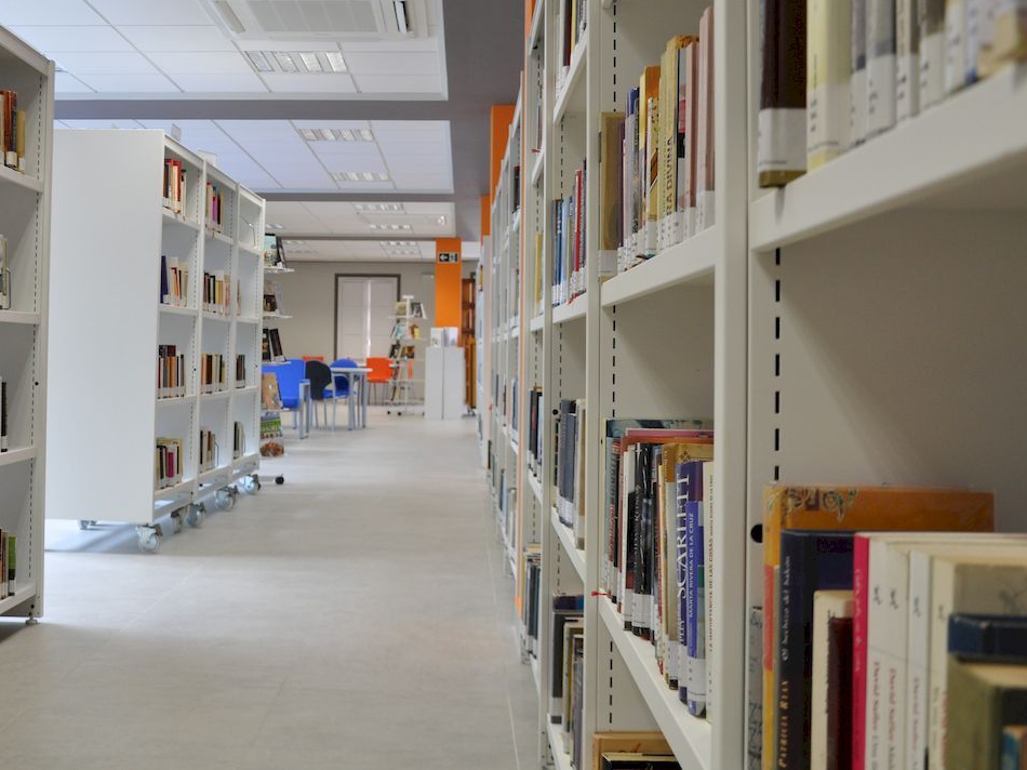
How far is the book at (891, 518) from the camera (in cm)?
80.1
